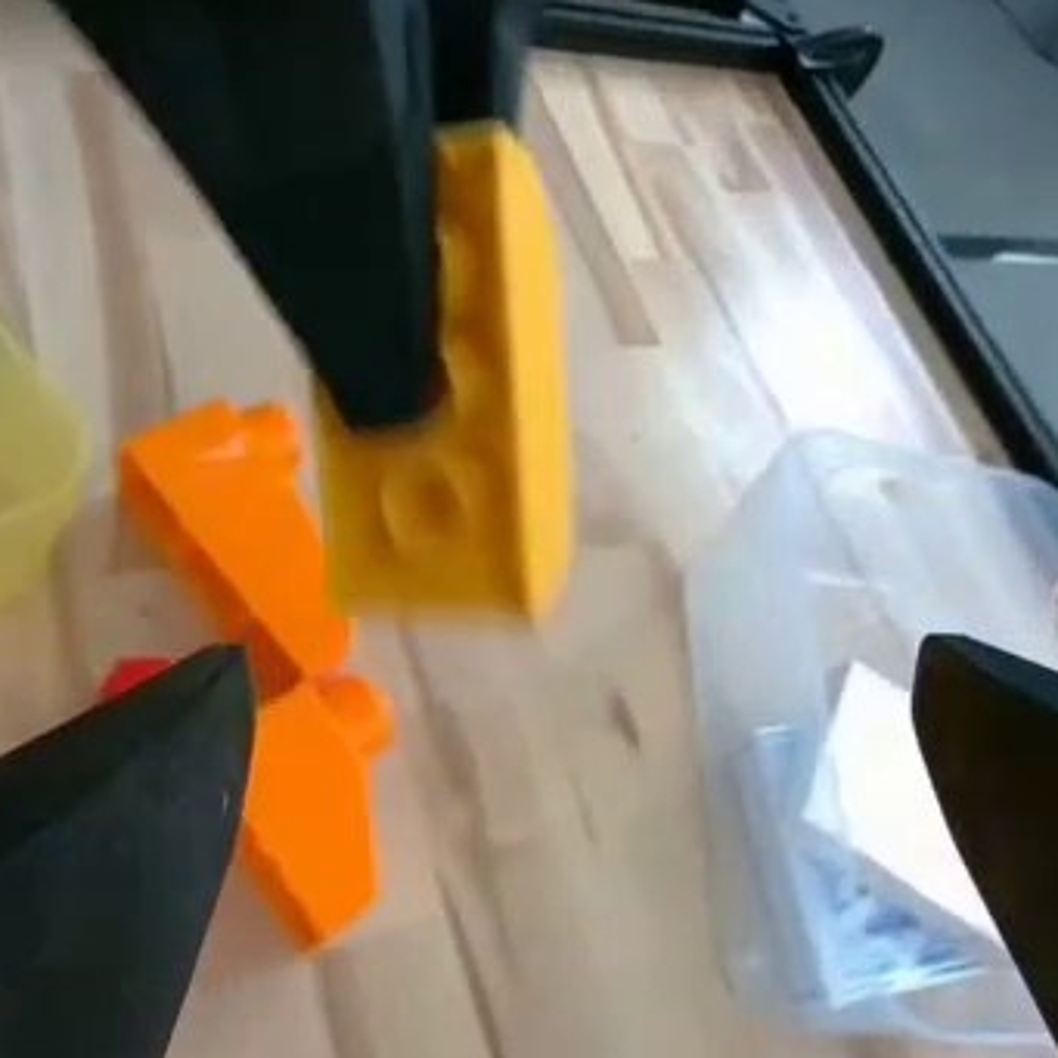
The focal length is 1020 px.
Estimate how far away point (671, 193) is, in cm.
53.2
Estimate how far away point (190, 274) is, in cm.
39.4
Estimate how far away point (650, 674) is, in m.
0.38
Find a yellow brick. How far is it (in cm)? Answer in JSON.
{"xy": [451, 488], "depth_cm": 13.3}
